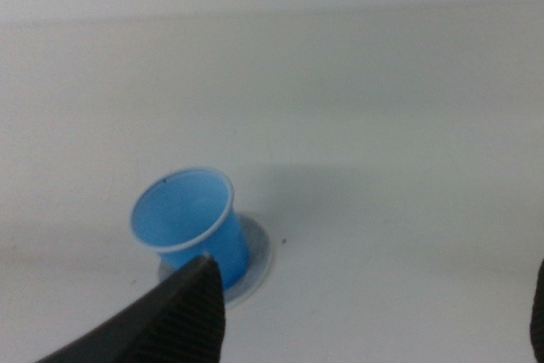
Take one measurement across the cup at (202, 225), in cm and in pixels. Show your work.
Actual size ≈ 8.9 cm
Endpoints: (153, 185), (248, 262)
Size in the image = √((248 - 153)² + (262 - 185)²) = 122 px
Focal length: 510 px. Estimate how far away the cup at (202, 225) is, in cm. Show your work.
Distance = focal length · actual size / size in the image = 510 · 8.9 / 122 = 37.2 cm
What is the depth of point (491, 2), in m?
0.597
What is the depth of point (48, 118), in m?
0.575
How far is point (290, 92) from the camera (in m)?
0.542
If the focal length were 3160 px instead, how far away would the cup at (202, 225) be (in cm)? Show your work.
Distance = focal length · actual size / size in the image = 3160 · 8.9 / 122 = 230.5 cm
